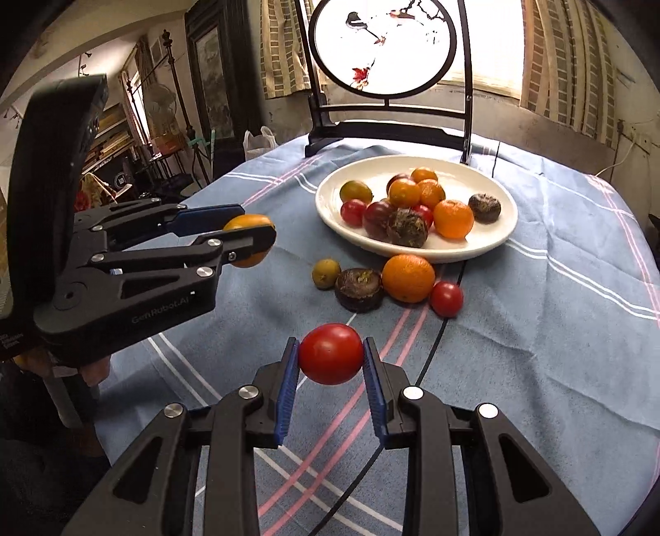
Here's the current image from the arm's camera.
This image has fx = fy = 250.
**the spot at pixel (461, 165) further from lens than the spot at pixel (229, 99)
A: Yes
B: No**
B

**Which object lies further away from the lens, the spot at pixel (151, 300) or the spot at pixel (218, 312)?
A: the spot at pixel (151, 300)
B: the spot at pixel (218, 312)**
B

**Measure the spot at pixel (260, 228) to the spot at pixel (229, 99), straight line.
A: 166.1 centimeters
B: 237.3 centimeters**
A

